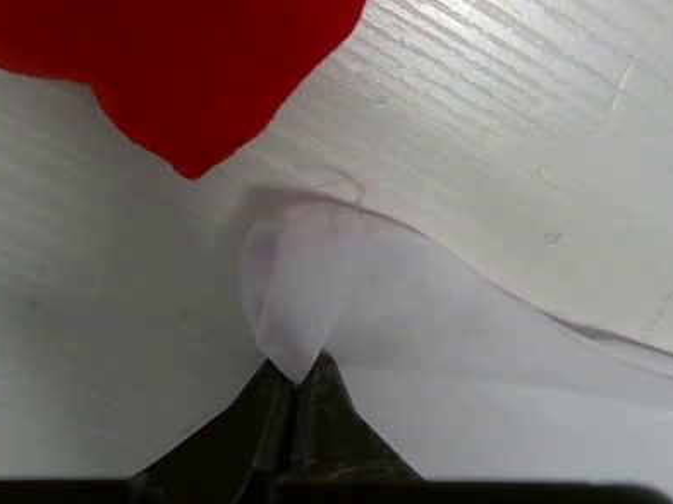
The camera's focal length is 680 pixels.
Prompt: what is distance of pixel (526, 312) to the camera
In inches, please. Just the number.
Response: 6.1

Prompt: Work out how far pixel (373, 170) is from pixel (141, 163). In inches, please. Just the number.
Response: 1.8

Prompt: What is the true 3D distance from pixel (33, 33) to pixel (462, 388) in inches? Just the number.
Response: 4.5

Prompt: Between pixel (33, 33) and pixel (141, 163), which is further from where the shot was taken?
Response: pixel (141, 163)

